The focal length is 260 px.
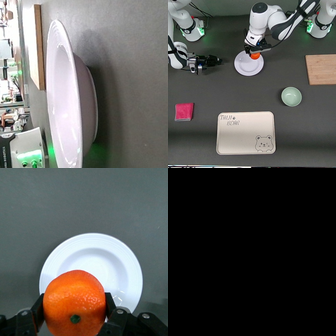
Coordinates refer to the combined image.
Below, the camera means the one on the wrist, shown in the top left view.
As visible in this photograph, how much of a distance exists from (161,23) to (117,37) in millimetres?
70

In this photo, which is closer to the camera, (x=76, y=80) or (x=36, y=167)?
(x=76, y=80)

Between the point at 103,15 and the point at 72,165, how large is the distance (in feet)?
0.614

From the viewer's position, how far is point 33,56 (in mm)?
855

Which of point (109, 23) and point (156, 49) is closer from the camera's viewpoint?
point (156, 49)

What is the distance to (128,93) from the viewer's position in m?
0.216

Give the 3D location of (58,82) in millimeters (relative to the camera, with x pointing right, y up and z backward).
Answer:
(-38, 1, -410)

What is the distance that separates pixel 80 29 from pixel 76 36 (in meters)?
0.028

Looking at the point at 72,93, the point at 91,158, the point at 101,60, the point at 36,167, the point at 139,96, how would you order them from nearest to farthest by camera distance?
1. the point at 139,96
2. the point at 101,60
3. the point at 91,158
4. the point at 72,93
5. the point at 36,167

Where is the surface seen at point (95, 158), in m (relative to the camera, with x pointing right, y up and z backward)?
(0.014, -0.094, -0.322)

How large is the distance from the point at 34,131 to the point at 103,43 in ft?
2.332

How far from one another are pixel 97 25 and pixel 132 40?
86 mm

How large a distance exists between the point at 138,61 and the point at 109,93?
0.069 meters

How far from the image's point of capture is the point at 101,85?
28.2 cm

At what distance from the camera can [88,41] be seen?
12.35 inches

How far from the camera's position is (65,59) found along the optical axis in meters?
0.370

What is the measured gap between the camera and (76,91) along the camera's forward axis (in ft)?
0.782

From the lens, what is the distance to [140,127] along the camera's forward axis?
0.649 ft

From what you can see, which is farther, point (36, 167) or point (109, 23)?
point (36, 167)

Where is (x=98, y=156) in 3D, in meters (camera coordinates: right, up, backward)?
(0.017, -0.086, -0.305)

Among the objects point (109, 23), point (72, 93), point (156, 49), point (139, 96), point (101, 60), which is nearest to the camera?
point (156, 49)

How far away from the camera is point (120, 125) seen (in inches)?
9.26

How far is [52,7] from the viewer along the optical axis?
539 mm
